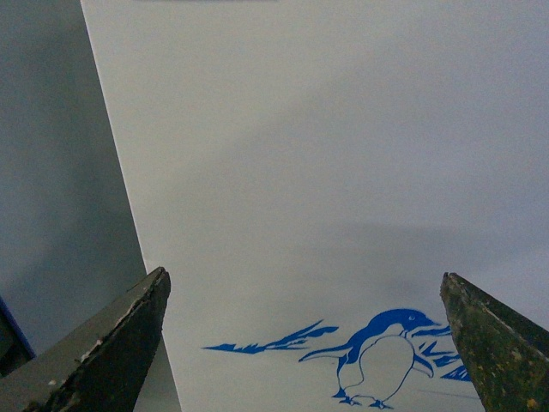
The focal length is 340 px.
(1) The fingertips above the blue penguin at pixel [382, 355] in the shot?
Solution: Yes.
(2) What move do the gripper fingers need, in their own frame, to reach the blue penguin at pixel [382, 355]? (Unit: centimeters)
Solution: To get to the blue penguin at pixel [382, 355]: 7.0 centimetres to the right, 14.6 centimetres down and 8.4 centimetres forward.
